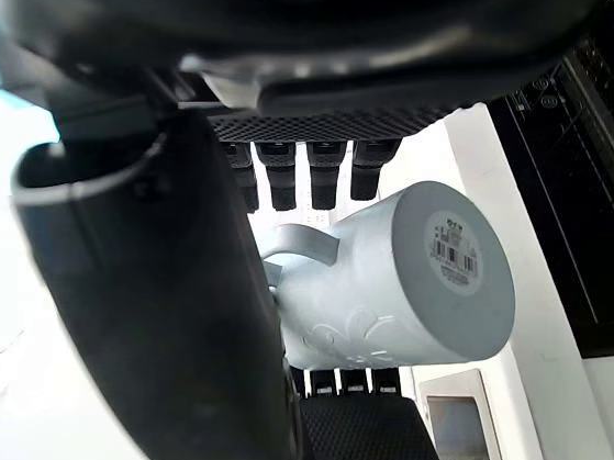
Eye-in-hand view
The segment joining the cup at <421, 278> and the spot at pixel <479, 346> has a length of 0.03 meters.
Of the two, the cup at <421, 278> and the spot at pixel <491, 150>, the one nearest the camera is the cup at <421, 278>.
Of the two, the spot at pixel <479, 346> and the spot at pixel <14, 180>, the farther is the spot at pixel <479, 346>.
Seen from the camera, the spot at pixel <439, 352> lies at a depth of 0.12 meters.
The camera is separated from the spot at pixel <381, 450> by 0.16 meters.
